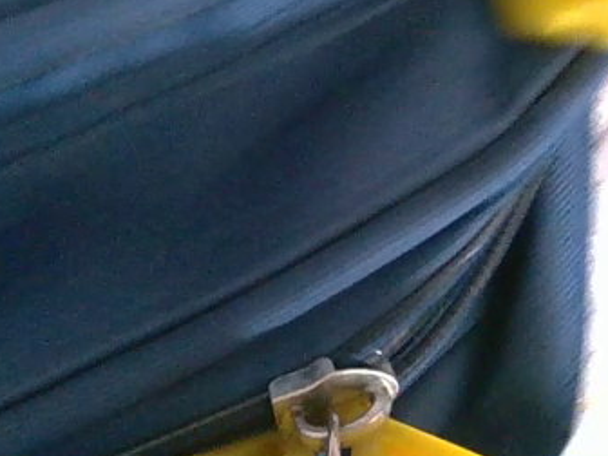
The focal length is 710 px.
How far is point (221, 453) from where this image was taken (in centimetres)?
8.0

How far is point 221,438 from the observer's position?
0.274 ft

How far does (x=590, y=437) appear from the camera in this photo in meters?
0.206

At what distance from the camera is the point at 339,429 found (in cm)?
7.7

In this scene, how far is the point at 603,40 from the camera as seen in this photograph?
90 millimetres

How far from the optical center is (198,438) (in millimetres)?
82

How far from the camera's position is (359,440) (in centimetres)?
8.1
